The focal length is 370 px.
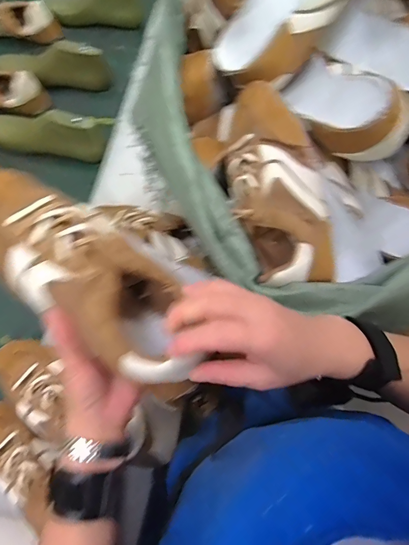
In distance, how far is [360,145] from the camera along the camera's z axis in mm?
412

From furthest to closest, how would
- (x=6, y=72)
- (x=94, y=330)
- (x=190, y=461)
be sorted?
(x=6, y=72), (x=190, y=461), (x=94, y=330)

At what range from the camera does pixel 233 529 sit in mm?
211

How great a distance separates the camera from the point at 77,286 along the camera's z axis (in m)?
0.27

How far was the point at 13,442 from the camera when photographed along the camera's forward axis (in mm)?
487

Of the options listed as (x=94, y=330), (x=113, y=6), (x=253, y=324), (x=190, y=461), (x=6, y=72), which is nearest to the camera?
(x=253, y=324)

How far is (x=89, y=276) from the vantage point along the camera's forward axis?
0.895 ft

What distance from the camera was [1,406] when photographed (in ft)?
1.69

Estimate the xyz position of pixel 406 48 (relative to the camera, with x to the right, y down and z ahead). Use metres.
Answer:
(0.257, -0.285, 0.465)

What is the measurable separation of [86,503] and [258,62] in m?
0.49

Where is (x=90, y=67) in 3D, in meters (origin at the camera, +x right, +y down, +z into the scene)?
(-0.271, -0.486, 0.866)

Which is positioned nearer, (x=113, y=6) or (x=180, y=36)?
(x=180, y=36)

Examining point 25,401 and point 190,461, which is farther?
point 25,401

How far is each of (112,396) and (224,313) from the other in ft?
0.45

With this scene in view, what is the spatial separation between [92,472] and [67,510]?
3.0 cm

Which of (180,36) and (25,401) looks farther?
(25,401)

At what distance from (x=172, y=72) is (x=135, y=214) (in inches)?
9.88

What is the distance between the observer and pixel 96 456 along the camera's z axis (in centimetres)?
30.1

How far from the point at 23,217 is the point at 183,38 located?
1.062 feet

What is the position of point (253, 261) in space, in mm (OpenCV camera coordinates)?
(60, -14, 449)

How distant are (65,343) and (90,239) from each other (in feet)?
0.28

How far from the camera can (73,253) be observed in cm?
28.9

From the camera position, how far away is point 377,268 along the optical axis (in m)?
0.44
